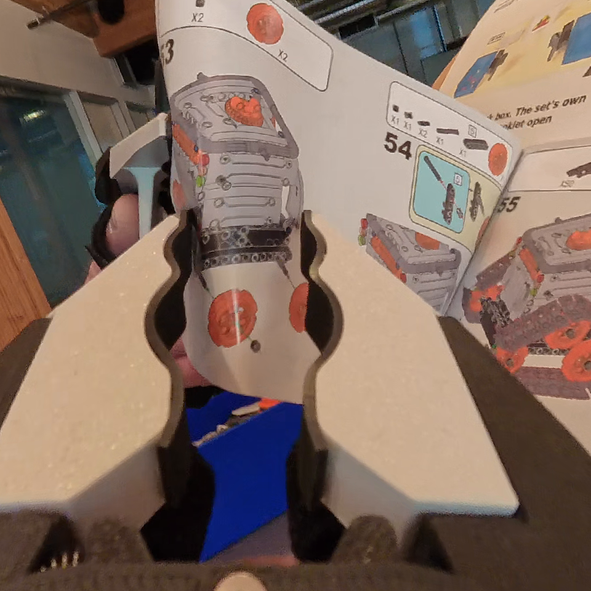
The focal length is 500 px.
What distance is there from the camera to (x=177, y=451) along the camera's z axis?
0.074 meters

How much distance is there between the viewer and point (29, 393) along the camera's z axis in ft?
0.242

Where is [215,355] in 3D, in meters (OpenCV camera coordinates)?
(-0.024, 0.016, 0.138)

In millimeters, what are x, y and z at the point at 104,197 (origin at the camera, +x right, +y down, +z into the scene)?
(-97, -49, 234)

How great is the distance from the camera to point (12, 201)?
3132 millimetres

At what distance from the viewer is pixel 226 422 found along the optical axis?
2.028 feet

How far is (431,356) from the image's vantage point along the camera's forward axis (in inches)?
3.49

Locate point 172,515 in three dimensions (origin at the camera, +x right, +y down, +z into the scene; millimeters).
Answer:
(-91, 155, 355)

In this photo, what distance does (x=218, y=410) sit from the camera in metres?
0.615

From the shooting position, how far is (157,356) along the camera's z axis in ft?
0.272

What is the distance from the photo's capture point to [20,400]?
0.239 feet

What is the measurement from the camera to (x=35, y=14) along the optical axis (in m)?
3.774

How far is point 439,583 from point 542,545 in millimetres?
16

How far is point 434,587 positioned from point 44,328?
0.071 m
